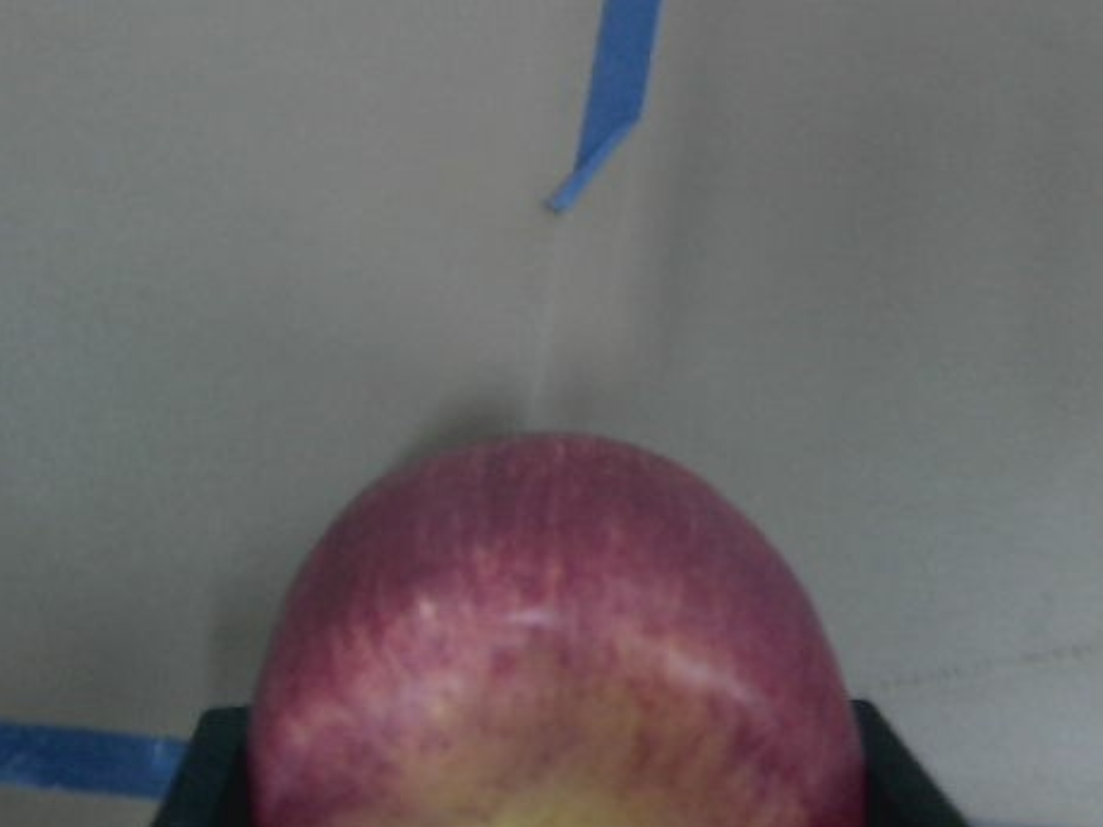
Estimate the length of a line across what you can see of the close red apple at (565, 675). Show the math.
Real size ≈ 7.1 cm
Edge pixels: (262, 675), (838, 675)
Apparent size = 838 - 262 = 576 px
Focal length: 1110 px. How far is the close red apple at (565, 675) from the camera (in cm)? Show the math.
Depth = focal length * real size / apparent size = 1110 * 7.1 / 576 = 13.7 cm
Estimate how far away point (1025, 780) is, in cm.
19.9
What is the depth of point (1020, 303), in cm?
19.7
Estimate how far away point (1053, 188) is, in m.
0.198
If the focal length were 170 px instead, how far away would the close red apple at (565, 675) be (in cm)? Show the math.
Depth = focal length * real size / apparent size = 170 * 7.1 / 576 = 2.1 cm
